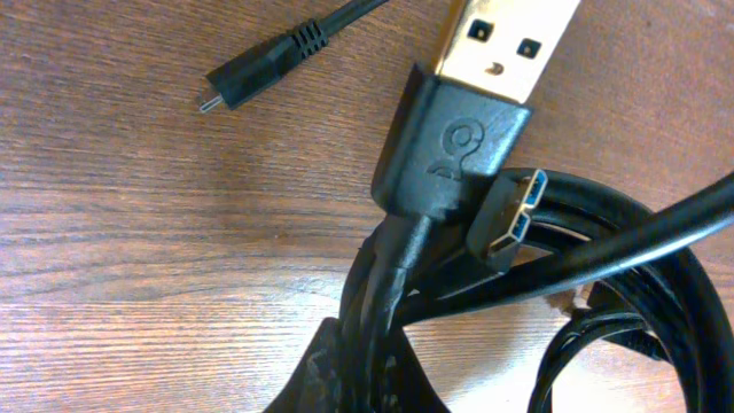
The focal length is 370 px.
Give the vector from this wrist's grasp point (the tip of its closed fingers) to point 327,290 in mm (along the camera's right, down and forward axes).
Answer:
(-16, 1, 58)

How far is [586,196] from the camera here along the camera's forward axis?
3.10 inches

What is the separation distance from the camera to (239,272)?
0.137m

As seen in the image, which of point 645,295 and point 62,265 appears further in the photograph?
point 62,265

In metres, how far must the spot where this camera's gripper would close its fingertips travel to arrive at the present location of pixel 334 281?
0.059

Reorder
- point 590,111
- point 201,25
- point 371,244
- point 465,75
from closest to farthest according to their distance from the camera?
1. point 465,75
2. point 371,244
3. point 201,25
4. point 590,111

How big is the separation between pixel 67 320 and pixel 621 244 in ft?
0.508

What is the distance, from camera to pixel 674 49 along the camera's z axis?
205mm

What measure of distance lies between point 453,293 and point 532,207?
0.086ft

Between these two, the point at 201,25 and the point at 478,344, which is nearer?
the point at 201,25

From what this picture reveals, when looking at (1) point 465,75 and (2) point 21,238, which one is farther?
(2) point 21,238

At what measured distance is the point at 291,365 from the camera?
155mm

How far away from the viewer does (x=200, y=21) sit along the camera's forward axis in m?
0.114

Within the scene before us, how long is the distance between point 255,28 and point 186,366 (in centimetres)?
12.3

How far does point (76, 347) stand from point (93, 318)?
0.011 m

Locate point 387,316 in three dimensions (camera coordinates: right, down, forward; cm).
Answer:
(0.4, 2.3, 8.0)

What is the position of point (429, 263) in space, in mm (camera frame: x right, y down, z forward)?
(14, 13, 84)

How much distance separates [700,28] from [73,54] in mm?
295

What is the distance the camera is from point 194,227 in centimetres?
12.7

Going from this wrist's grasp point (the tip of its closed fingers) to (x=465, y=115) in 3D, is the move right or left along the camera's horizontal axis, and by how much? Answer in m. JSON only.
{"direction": "right", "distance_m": 0.019}

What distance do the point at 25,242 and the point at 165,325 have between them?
48 millimetres

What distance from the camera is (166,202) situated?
122 millimetres

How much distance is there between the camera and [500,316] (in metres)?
0.198

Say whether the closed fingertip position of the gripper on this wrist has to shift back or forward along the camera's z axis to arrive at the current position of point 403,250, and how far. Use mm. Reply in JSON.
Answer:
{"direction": "back", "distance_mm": 17}

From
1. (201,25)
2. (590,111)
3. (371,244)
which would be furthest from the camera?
(590,111)

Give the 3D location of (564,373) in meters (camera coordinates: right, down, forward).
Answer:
(0.125, 0.106, 0.235)

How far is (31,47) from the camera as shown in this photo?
10.0 cm
